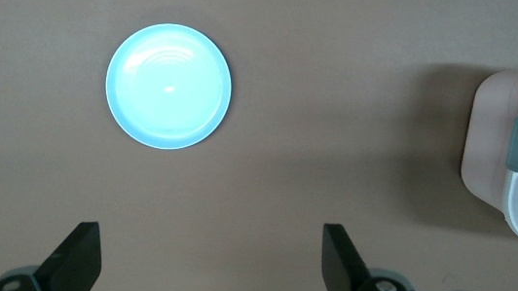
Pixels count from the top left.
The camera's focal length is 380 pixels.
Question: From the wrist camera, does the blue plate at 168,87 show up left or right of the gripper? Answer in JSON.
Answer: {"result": "left"}

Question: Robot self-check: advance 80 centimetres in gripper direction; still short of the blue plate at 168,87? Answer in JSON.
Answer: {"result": false}

